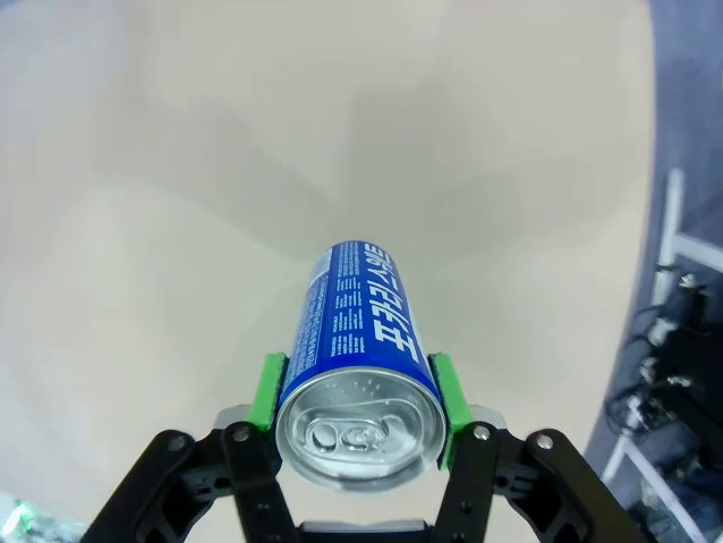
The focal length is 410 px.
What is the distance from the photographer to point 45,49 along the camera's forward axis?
0.24m

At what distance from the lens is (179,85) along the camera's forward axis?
0.26 meters

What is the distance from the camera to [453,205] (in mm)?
290

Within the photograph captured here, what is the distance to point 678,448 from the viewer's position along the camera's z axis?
158.8 centimetres

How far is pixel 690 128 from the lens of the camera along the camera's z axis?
1.13 meters

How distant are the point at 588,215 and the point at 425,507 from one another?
1.053 ft

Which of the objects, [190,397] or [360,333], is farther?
[190,397]

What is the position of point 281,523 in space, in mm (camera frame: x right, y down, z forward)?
(-16, 50, 71)

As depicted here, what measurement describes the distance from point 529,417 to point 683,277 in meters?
1.47

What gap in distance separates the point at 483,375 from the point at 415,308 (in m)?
0.09

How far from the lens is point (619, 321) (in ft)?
1.06

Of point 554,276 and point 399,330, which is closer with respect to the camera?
point 399,330

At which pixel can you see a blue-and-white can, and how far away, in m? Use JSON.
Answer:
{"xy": [353, 324], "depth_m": 0.130}

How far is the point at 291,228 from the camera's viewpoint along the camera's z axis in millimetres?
291

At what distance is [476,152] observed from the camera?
279 mm

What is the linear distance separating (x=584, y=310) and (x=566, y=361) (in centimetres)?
5.0

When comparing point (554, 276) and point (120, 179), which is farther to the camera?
point (554, 276)

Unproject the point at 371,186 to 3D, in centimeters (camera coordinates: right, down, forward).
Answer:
(0.7, -5.9, 28.4)
